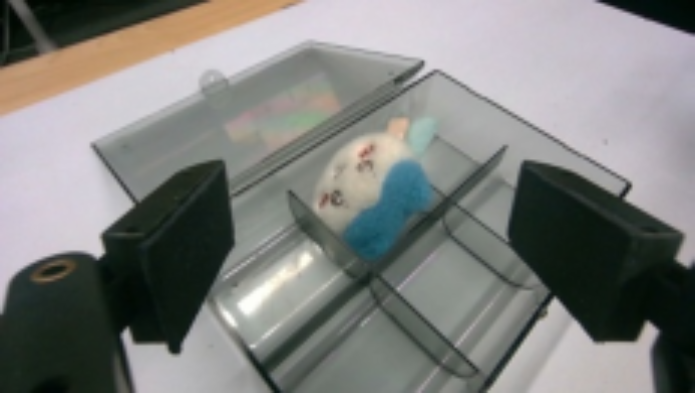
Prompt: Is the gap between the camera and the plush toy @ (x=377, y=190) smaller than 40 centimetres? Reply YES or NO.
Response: YES.

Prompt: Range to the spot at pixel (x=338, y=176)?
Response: Approx. 17.8 centimetres.

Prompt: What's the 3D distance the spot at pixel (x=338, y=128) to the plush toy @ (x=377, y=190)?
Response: Approx. 4.5 centimetres.

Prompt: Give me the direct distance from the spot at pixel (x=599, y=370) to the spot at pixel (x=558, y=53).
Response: Approx. 28.1 centimetres.

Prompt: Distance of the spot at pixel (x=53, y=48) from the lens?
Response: Approx. 128.9 centimetres.

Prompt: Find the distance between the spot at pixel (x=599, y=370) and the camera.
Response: Approx. 16.3 centimetres.

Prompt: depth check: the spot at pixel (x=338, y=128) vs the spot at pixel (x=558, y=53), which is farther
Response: The spot at pixel (x=558, y=53).

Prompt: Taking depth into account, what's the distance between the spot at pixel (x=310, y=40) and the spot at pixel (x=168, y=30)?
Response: Approx. 14.9 centimetres.

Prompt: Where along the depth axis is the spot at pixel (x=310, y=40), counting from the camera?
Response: Approx. 32.2 centimetres.

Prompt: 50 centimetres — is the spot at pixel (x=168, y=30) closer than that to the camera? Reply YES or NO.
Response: YES.

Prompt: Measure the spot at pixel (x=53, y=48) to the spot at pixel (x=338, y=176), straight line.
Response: Approx. 163.1 centimetres.

